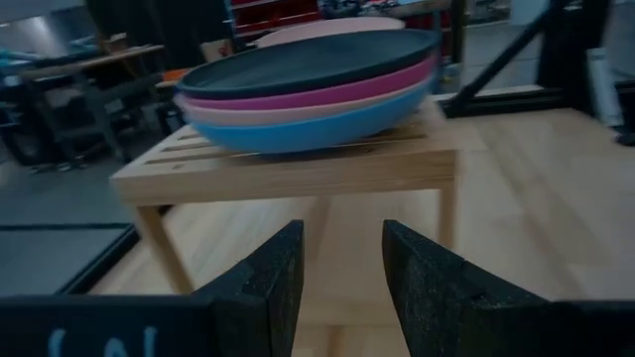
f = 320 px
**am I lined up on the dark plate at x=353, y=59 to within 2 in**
No

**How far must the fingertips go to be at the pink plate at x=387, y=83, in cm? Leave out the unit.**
10.3

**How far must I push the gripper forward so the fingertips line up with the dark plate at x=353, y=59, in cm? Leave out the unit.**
21.2

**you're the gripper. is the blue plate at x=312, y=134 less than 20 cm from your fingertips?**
Yes

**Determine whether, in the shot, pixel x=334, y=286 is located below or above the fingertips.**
Below

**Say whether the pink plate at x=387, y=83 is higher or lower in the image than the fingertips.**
Higher

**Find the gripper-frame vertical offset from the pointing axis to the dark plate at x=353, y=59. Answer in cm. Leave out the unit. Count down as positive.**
-6.1

